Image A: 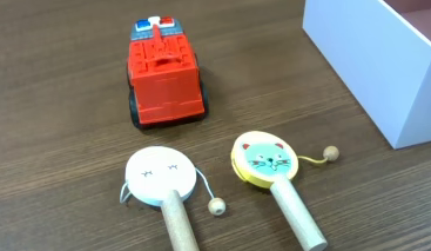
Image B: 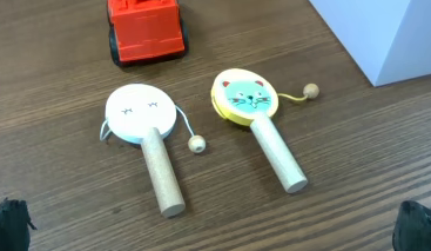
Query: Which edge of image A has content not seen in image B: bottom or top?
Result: top
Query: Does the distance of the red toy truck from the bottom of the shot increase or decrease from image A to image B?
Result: increase
